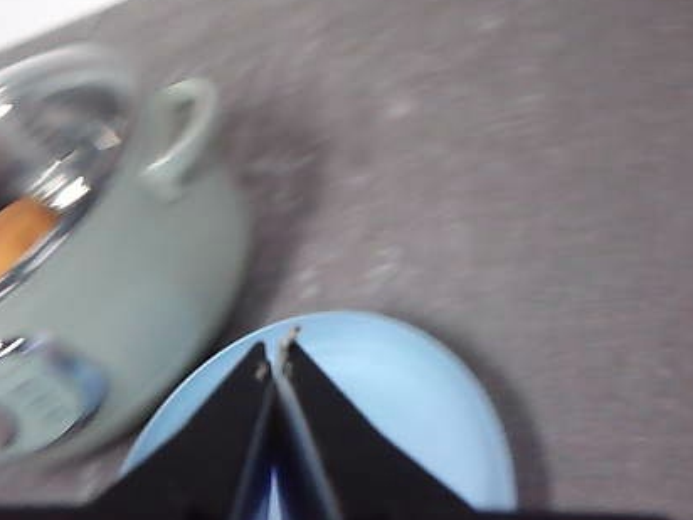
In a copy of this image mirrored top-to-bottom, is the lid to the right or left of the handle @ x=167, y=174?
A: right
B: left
B
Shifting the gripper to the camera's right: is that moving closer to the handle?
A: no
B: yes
A
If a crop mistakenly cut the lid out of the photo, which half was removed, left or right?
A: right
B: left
B
